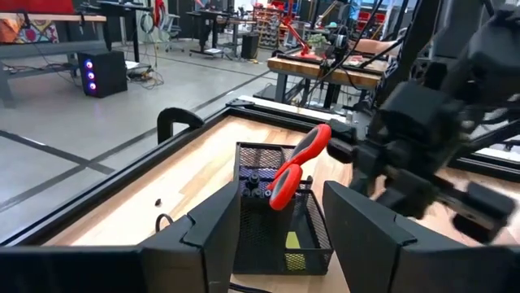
> If I wanted my jaws lined up with the red-handled scissors at (296, 163), how far would I slide sideways, in cm?
right by 1.8 cm
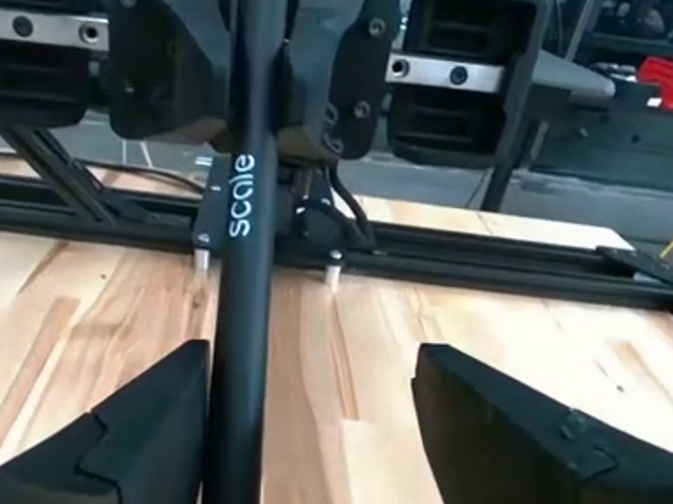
> If I wanted my jaws lined up with the black pen, how far would I slide sideways, in cm?
left by 1.5 cm
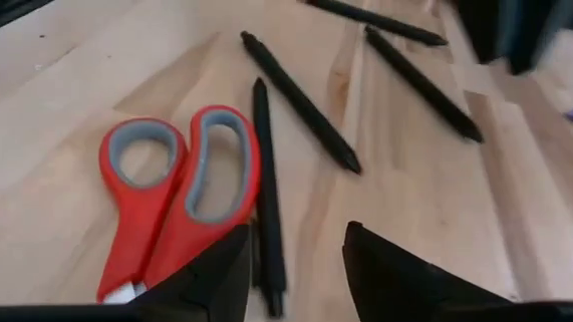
> If I wanted my jaws lined up with the red-handled scissors, how far would I slide sideways, in cm?
left by 4.9 cm
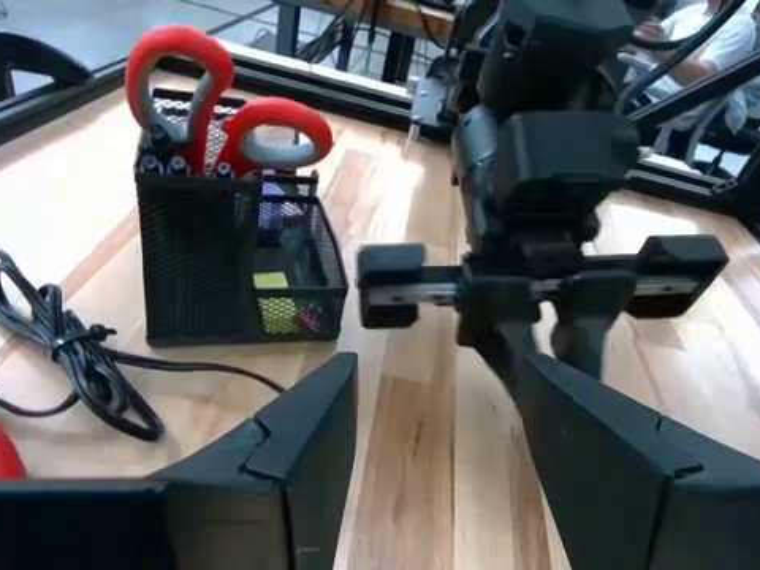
> If I wanted my jaws lined up with the organizer at (198, 254), how far would I slide sideways, in cm?
left by 10.5 cm
